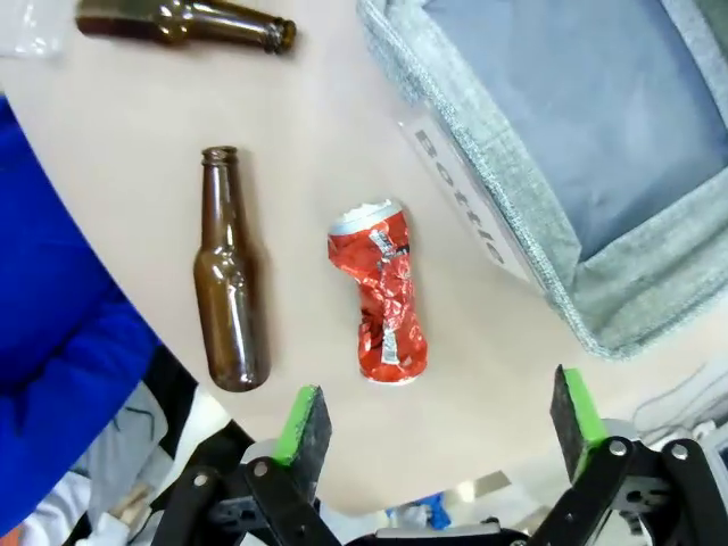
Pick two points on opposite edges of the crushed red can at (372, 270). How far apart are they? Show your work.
True size ≈ 12.5 cm
Opposite edges: (362, 205), (391, 383)
Size in pixels = sqrt((391 - 362)^2 + (383 - 205)^2) = 180 px
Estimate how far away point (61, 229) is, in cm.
37.9
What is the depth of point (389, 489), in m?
0.413
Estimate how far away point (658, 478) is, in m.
0.075
